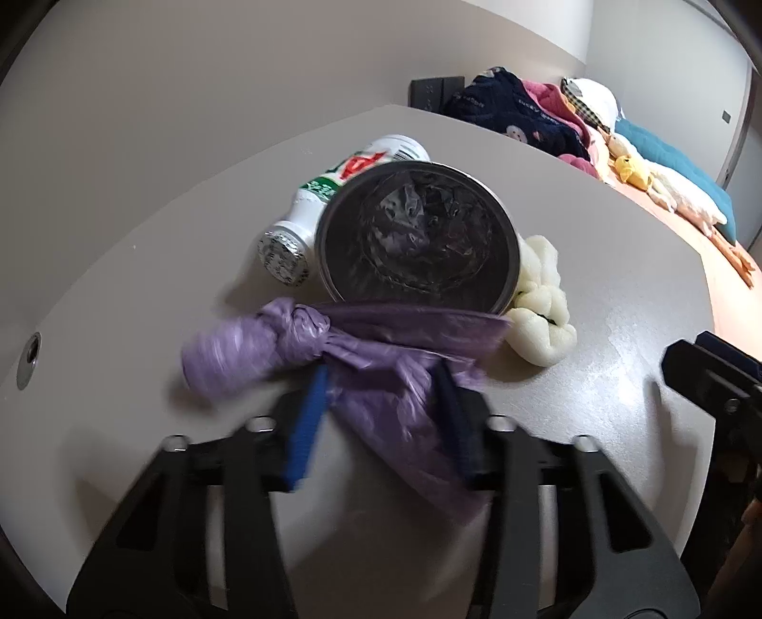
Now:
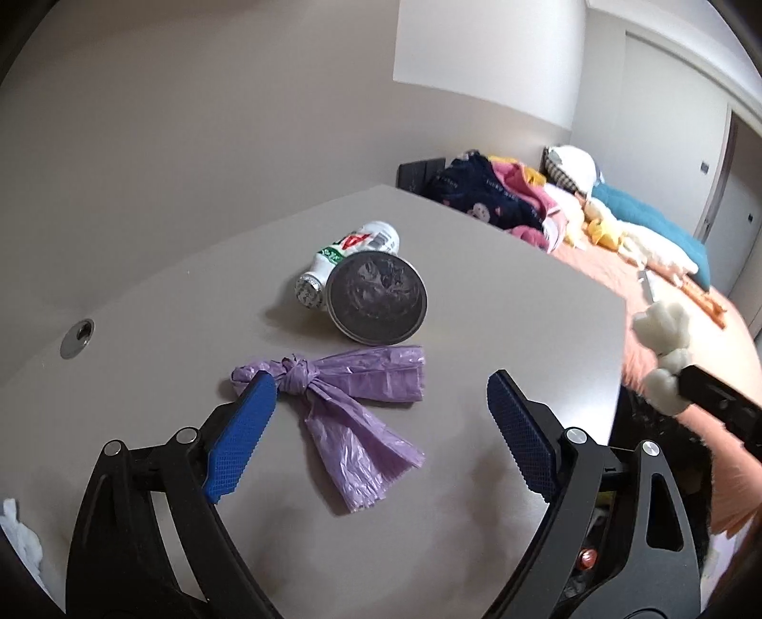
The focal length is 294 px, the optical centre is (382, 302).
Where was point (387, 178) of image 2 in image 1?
[396, 97]
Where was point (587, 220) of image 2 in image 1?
[612, 157]
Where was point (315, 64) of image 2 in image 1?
out of view
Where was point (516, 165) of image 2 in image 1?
[549, 86]
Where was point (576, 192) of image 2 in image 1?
[599, 126]
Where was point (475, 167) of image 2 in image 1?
[502, 85]
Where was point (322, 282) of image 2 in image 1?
[304, 237]
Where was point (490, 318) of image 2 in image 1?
[578, 282]
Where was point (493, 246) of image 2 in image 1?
[550, 175]
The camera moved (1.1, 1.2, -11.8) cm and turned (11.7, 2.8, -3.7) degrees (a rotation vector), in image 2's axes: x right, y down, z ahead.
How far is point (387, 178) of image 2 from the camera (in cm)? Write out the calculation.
Match in image 1: (396, 97)
Lens distortion: too large to triangulate
Depth by eye ≈ 56.4 cm
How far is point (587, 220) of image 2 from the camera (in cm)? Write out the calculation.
Match in image 1: (612, 157)
Lens distortion: too large to triangulate
Depth by eye ≈ 129.3 cm
